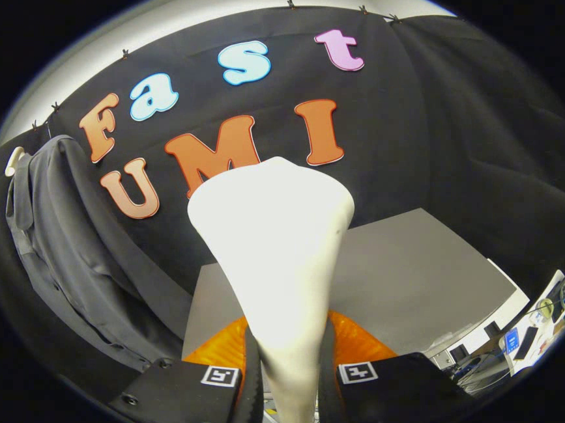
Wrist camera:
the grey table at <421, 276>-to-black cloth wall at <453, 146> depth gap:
0.438 meters
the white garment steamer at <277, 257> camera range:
0.100 meters
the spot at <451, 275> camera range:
0.263 meters
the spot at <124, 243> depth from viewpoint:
0.262 meters
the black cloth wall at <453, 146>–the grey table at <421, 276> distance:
0.912 meters
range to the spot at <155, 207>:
0.855 meters
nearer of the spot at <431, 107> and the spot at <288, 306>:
the spot at <288, 306>
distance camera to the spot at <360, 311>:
0.281 meters
